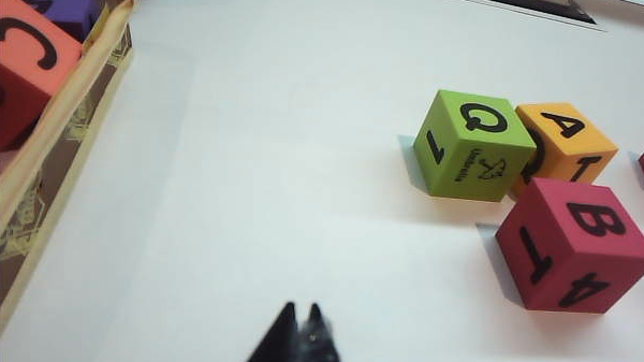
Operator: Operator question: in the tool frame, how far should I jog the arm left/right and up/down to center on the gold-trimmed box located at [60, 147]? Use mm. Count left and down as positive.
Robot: (129, 42)
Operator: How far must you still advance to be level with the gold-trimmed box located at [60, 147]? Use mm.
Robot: 133
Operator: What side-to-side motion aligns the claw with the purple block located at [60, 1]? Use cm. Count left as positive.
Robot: 16.0
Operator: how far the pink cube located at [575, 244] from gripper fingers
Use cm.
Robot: 18.5
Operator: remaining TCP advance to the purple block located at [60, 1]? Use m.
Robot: 0.217
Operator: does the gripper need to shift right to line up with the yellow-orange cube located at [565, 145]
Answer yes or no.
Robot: yes
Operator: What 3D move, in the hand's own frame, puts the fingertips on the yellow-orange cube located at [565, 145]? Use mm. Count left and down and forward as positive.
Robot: (-142, 78, 198)
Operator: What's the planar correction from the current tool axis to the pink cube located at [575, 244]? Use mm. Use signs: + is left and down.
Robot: (-118, 84)
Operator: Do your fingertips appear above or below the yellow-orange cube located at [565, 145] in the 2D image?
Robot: below
